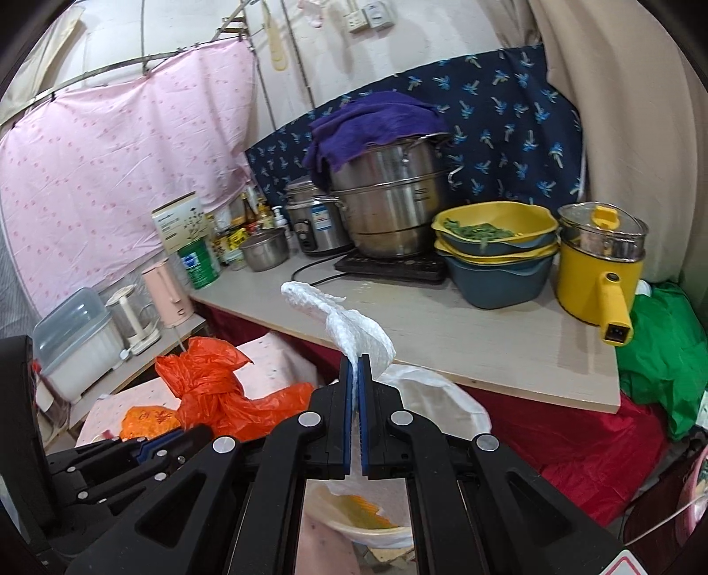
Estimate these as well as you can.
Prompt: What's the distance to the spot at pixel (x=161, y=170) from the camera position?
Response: 90.2 cm

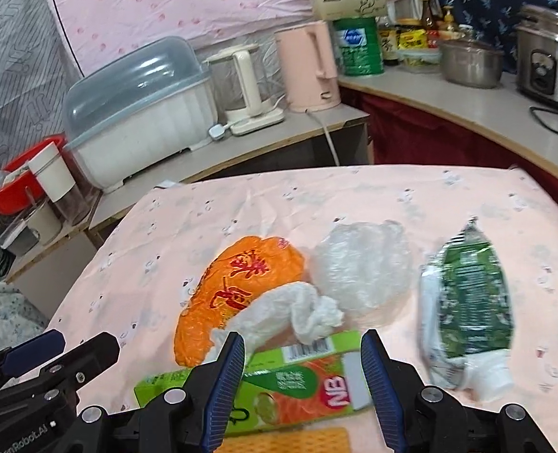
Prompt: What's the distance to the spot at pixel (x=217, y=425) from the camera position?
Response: 7.0 cm

